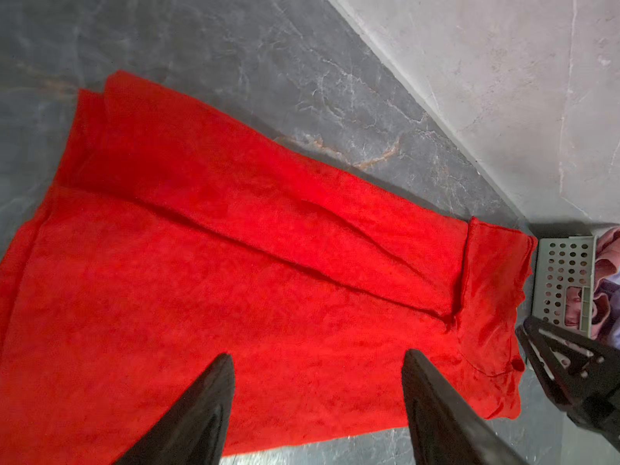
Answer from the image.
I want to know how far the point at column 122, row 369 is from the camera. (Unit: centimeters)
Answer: 15.0 centimeters
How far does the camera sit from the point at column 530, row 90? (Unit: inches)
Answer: 10.5 inches
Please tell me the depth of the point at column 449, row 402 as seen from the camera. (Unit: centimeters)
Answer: 6.6 centimeters
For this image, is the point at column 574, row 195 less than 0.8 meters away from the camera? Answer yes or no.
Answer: Yes
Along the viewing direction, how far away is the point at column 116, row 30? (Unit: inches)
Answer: 5.8 inches
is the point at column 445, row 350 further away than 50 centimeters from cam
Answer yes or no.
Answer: No
